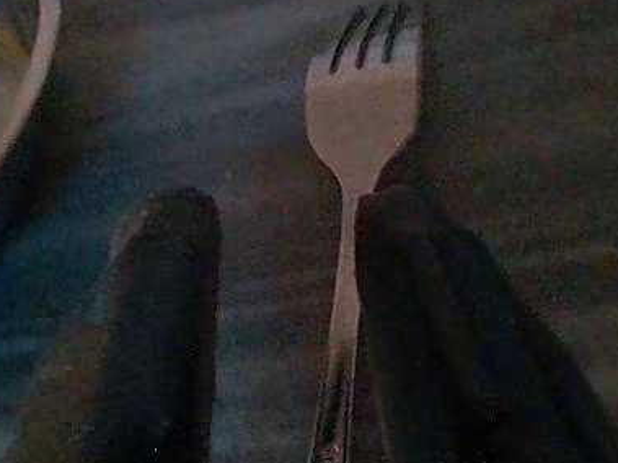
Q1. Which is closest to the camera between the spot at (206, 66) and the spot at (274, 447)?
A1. The spot at (274, 447).

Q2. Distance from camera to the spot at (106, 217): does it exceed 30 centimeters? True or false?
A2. False.

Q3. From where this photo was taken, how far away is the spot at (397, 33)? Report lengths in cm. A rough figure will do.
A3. 15 centimeters.

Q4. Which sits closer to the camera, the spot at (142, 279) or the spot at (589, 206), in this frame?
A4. The spot at (142, 279).

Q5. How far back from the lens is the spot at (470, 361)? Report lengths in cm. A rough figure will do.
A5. 7 centimeters.

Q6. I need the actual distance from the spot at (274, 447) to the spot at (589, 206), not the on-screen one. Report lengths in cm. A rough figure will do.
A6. 7 centimeters.

